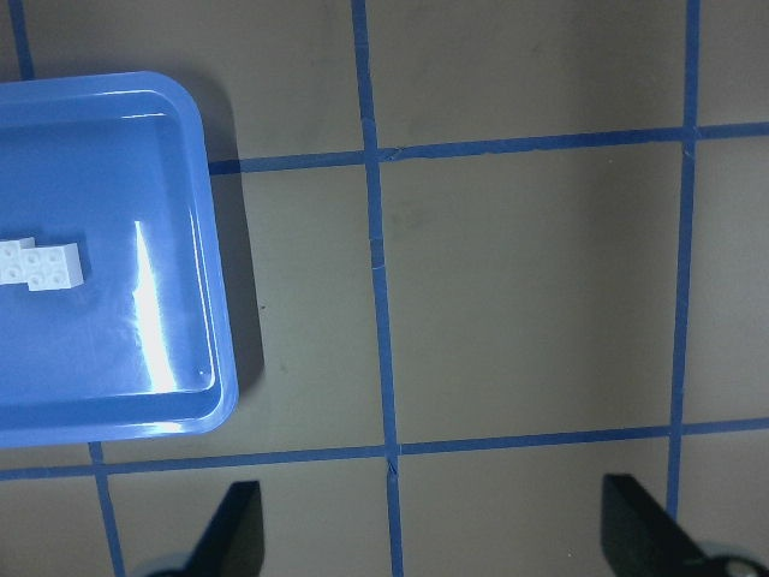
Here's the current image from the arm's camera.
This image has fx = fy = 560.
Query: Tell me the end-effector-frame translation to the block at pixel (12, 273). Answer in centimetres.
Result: 29.0 cm to the left, 4.1 cm up, 25.7 cm forward
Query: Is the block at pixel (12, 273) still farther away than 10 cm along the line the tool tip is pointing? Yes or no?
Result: Yes
